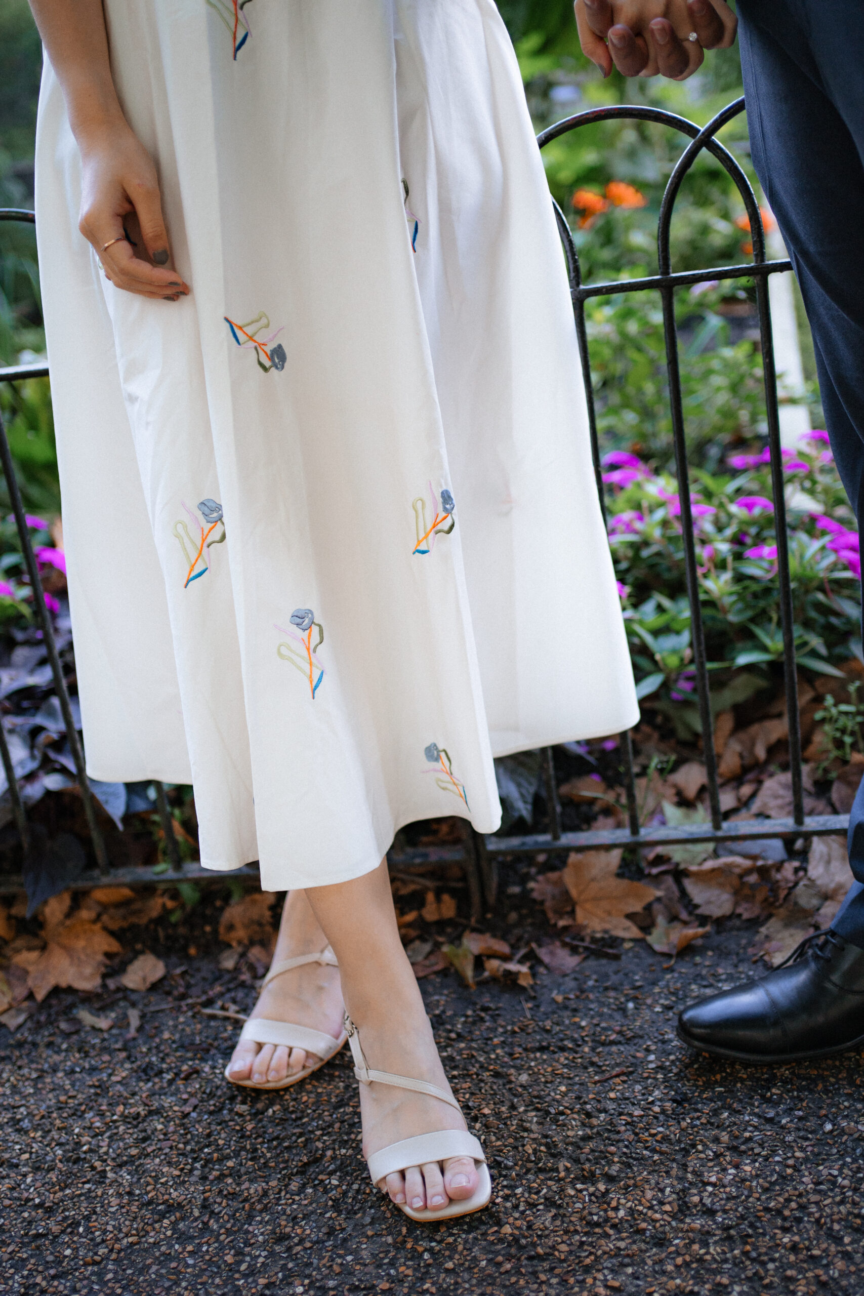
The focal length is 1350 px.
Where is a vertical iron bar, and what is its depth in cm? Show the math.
Location: (780, 539)
Edge pixels: (754, 239), (800, 819)
Span in the image = √((800 - 754)² + (819 - 239)²) = 582 px
Physical span ≈ 56.4 cm
Distance from the camera = focal length · physical span / span in the image = 1350 · 56.4 / 582 = 130.8 cm
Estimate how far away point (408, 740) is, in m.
1.108
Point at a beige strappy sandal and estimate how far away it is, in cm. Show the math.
Location: (422, 1142)
Edge pixels: (345, 1015), (469, 1212)
Span in the image = √((469 - 345)² + (1212 - 1015)²) = 233 px
Physical span ≈ 18.8 cm
Distance from the camera = focal length · physical span / span in the image = 1350 · 18.8 / 233 = 108.9 cm
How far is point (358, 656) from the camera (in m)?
1.069
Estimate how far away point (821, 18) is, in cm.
87.9
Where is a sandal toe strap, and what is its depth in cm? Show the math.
Location: (424, 1152)
Edge pixels: (367, 1164), (477, 1139)
Span in the image = √((477 - 367)² + (1164 - 1139)²) = 113 px
Physical span ≈ 9.1 cm
Distance from the camera = focal length · physical span / span in the image = 1350 · 9.1 / 113 = 108.7 cm
